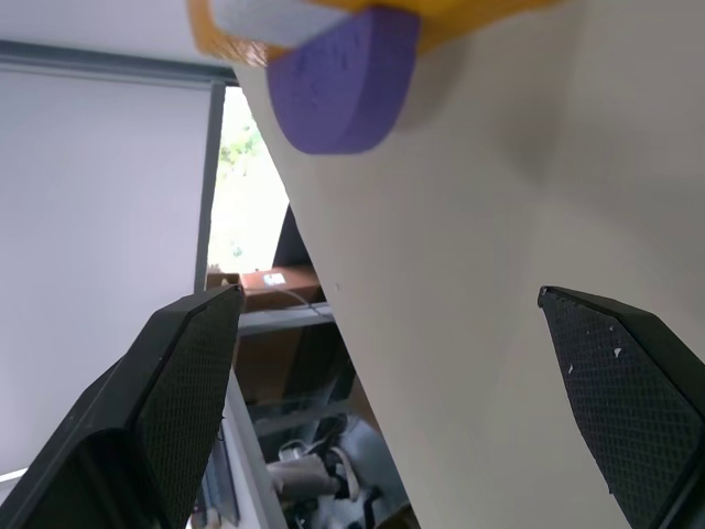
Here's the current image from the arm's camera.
(1) Please verify whether the lens is less than 12 centimeters from the spot at pixel (x=344, y=66).
Solution: no
(2) Please verify whether the lens is less than 10 centimeters from the spot at pixel (x=599, y=359).
Solution: yes
(3) Please verify whether the lens is less than 200 centimeters from the spot at pixel (x=239, y=452).
Solution: yes
(4) Please verify whether the lens is less than 11 centimeters from the spot at pixel (x=141, y=336).
Solution: yes
(5) Please verify whether the lens is less than 13 centimeters from the spot at pixel (x=145, y=339).
Solution: yes
(6) Please verify whether the lens is less than 11 centimeters from the spot at pixel (x=182, y=308).
Solution: yes
(7) depth from camera for the spot at pixel (x=676, y=500)
Use centimeters. No need to be exact.
Solution: 6 centimeters
